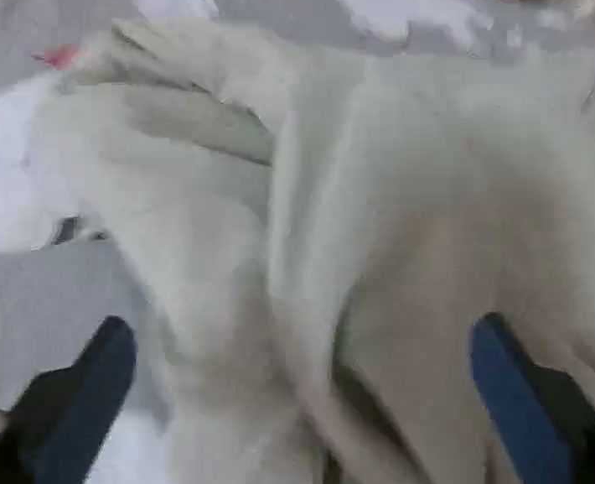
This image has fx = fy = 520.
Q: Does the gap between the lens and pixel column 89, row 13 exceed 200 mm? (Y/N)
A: Y
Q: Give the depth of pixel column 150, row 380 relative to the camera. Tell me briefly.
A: Pixel column 150, row 380 lies at roughly 206 mm from the camera.
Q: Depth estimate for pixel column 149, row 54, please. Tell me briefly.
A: Pixel column 149, row 54 appears at a camera distance of 242 mm.
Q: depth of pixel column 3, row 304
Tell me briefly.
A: Relative to the camera, pixel column 3, row 304 sits at a depth of 200 mm.
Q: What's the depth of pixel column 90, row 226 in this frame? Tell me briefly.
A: Pixel column 90, row 226 appears at a camera distance of 233 mm.
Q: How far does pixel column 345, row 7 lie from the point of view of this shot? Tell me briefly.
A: From the lens, pixel column 345, row 7 is about 390 mm away.
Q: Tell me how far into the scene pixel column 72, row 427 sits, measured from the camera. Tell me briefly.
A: The estimated depth of pixel column 72, row 427 from the camera is 77 mm.
